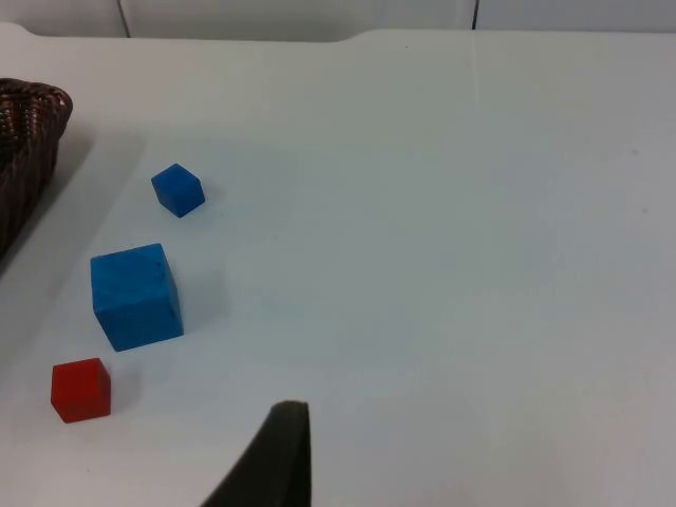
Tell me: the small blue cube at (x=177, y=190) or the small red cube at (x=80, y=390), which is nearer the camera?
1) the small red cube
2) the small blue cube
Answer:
1
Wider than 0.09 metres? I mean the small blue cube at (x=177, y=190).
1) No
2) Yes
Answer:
1
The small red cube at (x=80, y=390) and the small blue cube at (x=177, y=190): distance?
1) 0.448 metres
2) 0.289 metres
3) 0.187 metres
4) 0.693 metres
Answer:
3
